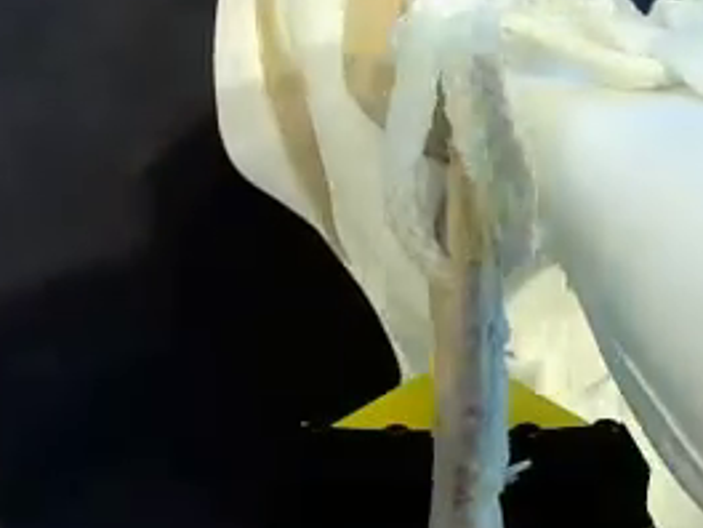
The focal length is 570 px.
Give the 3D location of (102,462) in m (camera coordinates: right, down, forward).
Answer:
(-0.088, 0.072, 0.175)

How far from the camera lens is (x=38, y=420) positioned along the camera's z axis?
0.569 ft

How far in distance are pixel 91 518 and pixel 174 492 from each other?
0.037 m

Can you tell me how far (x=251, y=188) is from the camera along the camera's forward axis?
0.600 feet

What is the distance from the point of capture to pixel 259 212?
18.3cm

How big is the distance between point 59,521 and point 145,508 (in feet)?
0.123

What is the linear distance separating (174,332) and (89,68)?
95mm

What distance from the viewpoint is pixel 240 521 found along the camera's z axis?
18.0cm

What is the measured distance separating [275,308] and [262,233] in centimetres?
2.4

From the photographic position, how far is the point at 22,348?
0.174 metres

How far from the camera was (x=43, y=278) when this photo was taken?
0.175m

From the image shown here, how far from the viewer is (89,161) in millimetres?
177

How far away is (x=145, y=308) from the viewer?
0.178m

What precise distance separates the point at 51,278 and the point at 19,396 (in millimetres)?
45

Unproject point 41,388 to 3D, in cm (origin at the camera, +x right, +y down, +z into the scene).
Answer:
(-11.0, 4.8, 17.4)

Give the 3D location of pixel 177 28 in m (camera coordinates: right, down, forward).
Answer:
(-0.065, -0.079, 0.180)

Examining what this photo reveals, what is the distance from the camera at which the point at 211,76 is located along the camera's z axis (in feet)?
0.595

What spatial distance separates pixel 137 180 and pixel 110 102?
2.9 centimetres
